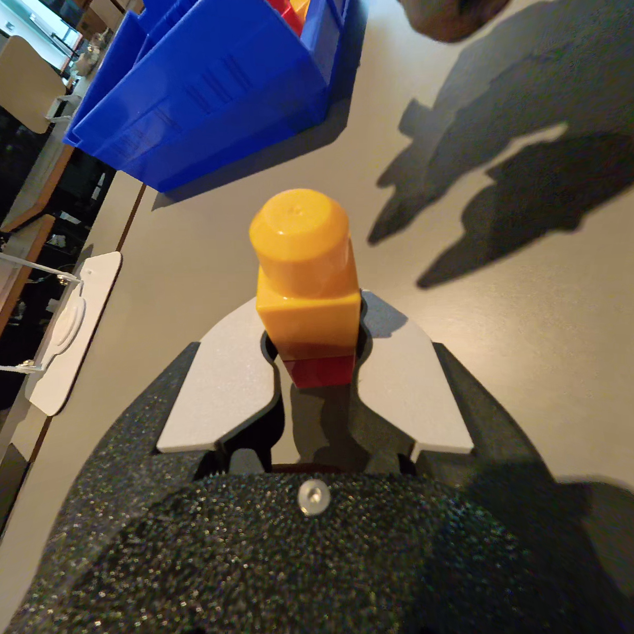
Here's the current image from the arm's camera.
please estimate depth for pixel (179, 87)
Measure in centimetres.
approx. 21.0 centimetres
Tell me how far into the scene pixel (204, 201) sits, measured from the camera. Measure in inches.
approx. 11.8 inches
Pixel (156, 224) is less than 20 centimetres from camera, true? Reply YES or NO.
NO
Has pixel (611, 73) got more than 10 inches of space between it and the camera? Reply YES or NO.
NO
